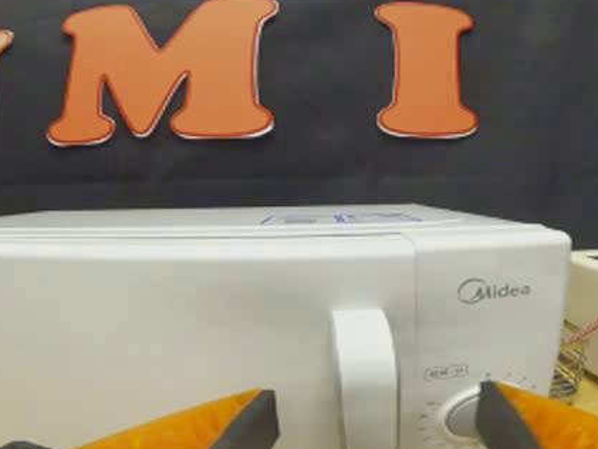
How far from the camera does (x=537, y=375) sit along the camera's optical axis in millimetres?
187

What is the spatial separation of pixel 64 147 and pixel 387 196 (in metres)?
0.543

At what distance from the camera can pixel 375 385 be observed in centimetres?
16.7

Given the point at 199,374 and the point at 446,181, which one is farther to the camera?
the point at 446,181

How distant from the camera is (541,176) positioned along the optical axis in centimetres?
67.2

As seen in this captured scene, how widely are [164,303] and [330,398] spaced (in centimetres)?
8.8

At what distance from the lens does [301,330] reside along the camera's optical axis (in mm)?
186

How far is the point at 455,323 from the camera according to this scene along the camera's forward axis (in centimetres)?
18.4

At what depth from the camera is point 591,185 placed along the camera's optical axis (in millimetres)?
672

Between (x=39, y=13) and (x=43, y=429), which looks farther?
(x=39, y=13)

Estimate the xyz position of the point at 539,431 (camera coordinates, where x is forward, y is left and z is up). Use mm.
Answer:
(101, -65, -67)

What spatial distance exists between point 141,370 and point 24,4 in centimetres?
84.7

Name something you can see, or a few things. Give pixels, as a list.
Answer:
- door handle (367, 414)

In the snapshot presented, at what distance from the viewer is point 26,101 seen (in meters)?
0.678

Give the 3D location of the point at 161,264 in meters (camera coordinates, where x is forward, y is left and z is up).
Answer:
(0.182, 0.057, -0.019)

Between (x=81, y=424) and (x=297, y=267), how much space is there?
0.154 metres

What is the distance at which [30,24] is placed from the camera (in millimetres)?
657
